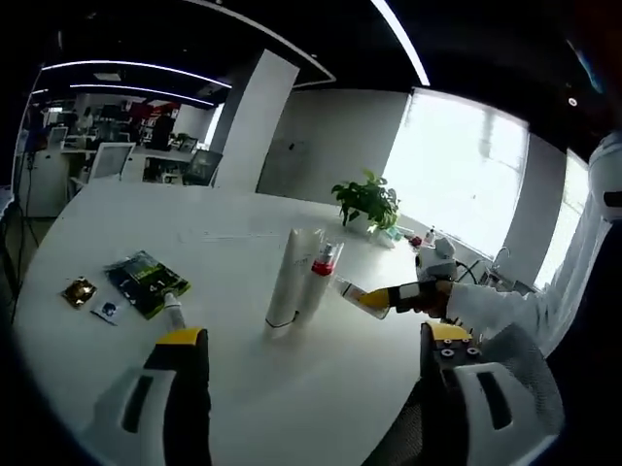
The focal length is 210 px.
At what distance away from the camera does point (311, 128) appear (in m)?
3.207

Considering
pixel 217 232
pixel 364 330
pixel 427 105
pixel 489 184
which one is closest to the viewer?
pixel 364 330

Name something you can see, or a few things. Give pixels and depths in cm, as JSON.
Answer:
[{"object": "green packet", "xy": [147, 282], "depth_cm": 25.9}, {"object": "white bench", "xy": [243, 388], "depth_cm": 18.1}, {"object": "small tube", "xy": [173, 310], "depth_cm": 21.6}]

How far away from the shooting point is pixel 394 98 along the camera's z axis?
2.327m

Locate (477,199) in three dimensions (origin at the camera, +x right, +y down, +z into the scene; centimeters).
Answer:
(187.9, -39.0, 181.1)

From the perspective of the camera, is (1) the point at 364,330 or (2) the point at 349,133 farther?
(2) the point at 349,133

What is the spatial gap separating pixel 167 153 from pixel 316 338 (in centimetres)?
276.2

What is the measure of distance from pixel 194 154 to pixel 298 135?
2.009m

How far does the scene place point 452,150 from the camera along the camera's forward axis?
195.5cm

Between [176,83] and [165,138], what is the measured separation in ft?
7.176

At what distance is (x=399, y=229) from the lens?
1.693m

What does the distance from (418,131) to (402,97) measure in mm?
596

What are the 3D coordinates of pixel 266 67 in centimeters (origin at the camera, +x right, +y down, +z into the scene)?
(-70.0, -237.9, 217.5)

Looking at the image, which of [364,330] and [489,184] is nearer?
[364,330]

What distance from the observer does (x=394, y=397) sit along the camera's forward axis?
0.217 m

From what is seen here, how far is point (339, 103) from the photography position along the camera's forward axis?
2870 millimetres

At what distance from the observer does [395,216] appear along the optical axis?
1.124 meters

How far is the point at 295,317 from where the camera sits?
303mm
